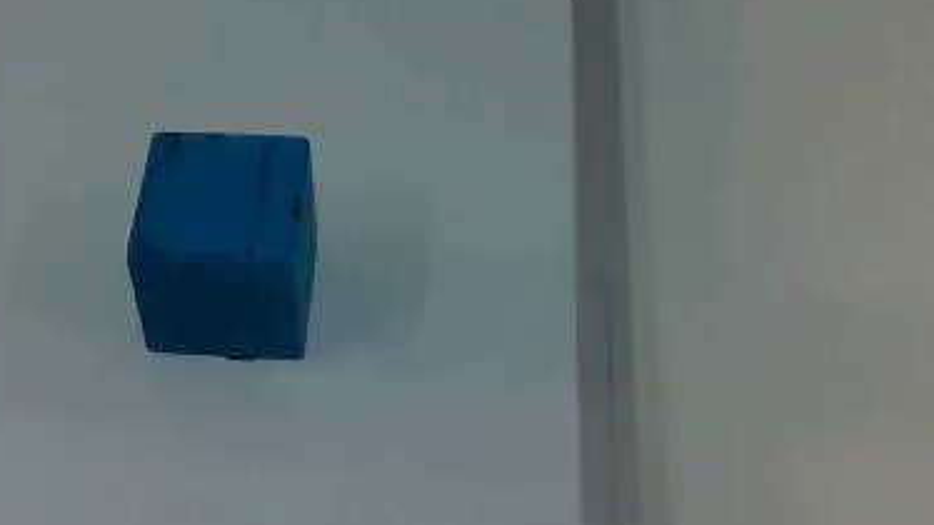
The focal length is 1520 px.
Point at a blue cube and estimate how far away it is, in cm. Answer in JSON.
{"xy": [226, 248], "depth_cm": 43.3}
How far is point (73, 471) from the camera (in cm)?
44.7
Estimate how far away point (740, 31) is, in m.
0.56
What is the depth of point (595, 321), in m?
0.47
